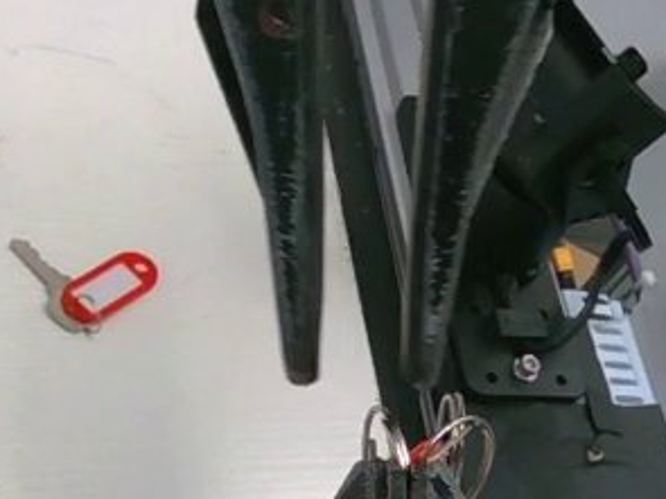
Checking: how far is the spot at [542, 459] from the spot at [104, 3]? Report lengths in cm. 33.6 cm
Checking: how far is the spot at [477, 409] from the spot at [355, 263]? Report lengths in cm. 9.9 cm
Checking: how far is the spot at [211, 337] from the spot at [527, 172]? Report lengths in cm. 16.3 cm
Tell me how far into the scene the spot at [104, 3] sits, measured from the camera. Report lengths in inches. 21.9 in
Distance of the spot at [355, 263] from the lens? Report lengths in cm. 50.6 cm
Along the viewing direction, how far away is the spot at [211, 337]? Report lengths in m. 0.447 m
